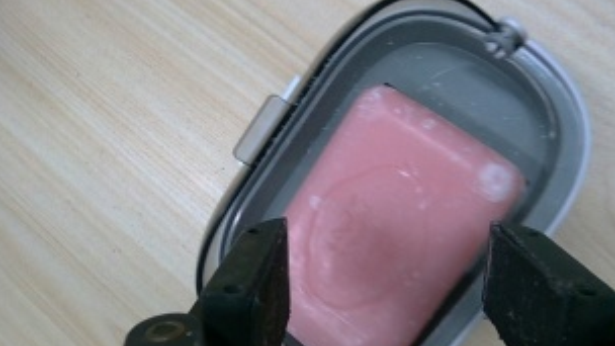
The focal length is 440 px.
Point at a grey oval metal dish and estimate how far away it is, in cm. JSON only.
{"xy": [423, 45], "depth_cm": 14.2}
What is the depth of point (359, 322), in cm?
13.5
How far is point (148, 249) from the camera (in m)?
0.209
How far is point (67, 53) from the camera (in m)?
0.215
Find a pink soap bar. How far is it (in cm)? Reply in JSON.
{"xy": [363, 282], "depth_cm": 13.5}
